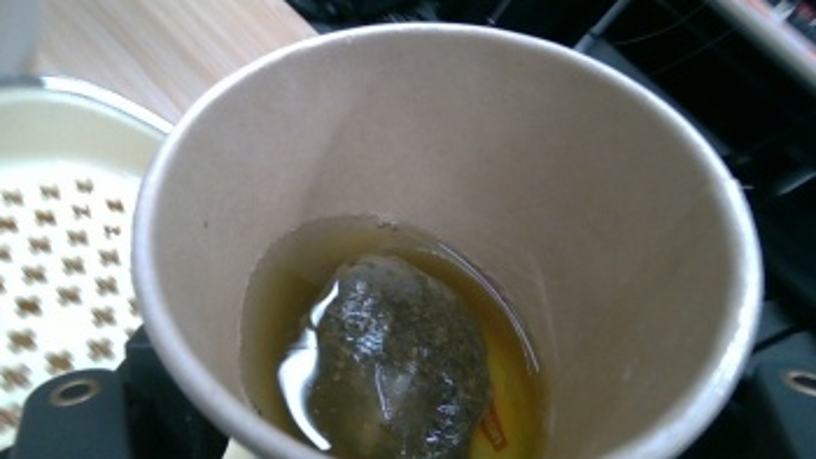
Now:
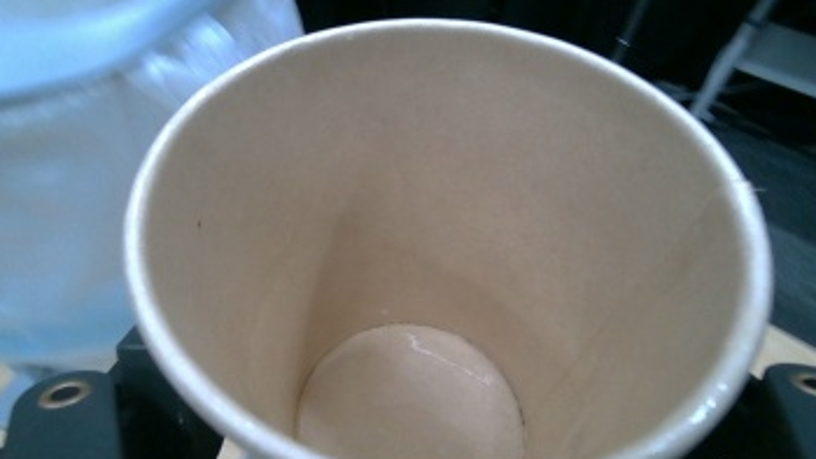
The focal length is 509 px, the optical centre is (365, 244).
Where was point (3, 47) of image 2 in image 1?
out of view
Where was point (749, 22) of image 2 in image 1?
[591, 32]
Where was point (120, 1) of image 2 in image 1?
out of view
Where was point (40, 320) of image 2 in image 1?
out of view
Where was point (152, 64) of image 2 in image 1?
out of view
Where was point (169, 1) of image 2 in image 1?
out of view
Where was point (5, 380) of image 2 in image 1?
out of view
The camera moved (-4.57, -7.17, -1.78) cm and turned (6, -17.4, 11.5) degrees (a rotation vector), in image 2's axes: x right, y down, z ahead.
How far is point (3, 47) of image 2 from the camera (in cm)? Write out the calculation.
Match in image 1: out of view, so can't triangulate
Depth by eye ≈ 15.1 cm
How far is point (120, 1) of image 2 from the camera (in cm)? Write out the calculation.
Match in image 1: out of view, so can't triangulate
Depth by eye ≈ 26.7 cm
